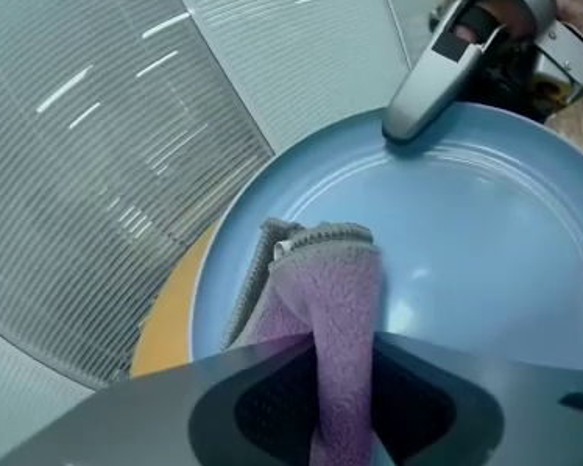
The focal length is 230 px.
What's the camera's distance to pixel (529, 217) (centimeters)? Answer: That's 8.0 centimeters.
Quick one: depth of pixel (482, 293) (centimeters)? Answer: It's about 8.8 centimeters away.
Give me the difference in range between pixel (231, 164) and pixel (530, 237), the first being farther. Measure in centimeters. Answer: Pixel (231, 164) sits 71.0 centimeters further back.
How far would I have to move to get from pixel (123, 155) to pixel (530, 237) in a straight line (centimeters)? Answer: Roughly 81.3 centimeters.
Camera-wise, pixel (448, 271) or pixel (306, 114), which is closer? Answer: Pixel (448, 271) is the nearer one.
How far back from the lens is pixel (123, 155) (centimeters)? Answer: Approximately 59.3 centimeters.
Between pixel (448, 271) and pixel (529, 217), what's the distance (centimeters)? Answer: It's about 5.1 centimeters.
